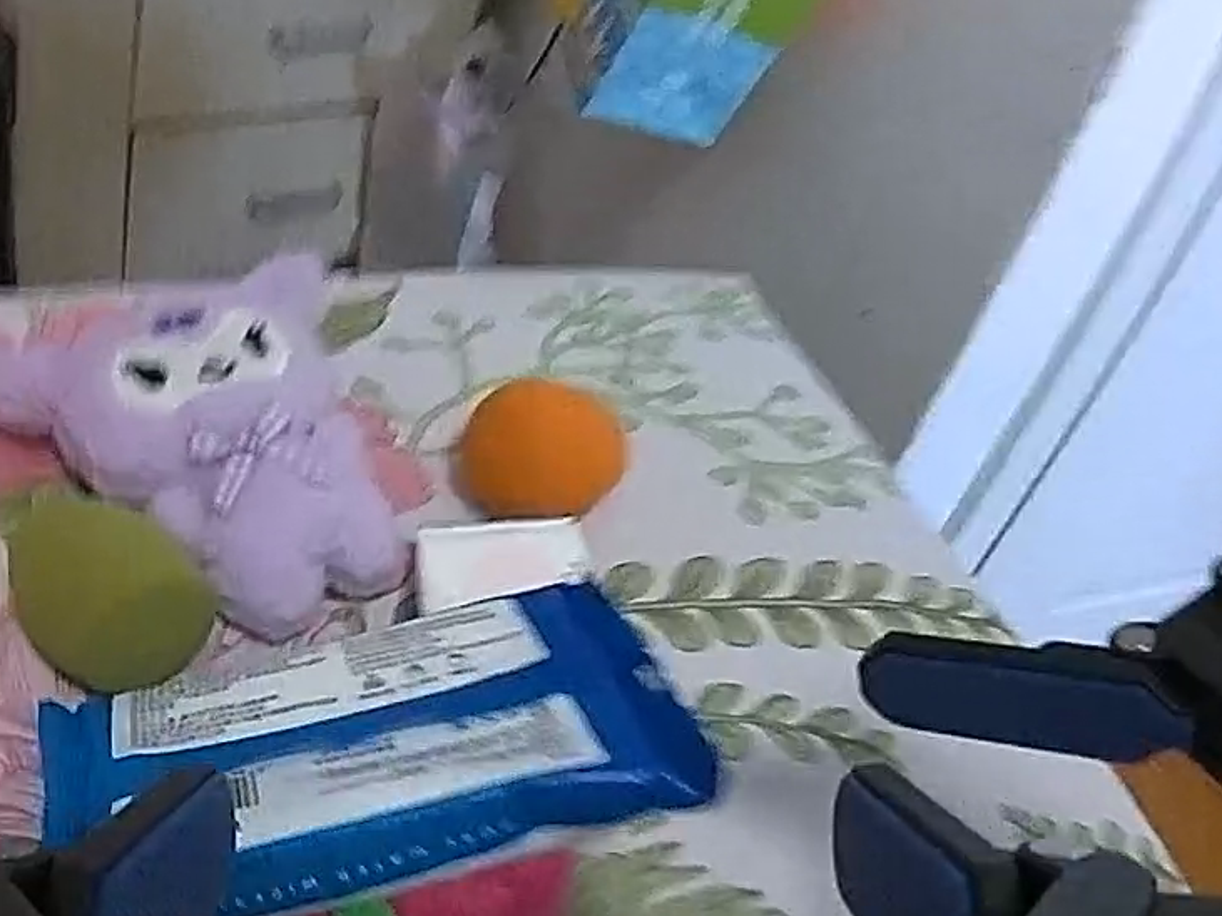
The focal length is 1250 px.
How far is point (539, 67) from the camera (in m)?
1.115
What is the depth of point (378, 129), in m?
1.177
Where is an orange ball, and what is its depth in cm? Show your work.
Pixel: (542, 447)
Edge pixels: (458, 448), (626, 448)
Size in pixels = 626 - 458 = 168 px
Real size ≈ 4.6 cm
Depth = focal length × real size / size in pixels = 1250 × 4.6 / 168 = 34.2 cm
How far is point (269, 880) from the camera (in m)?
0.206
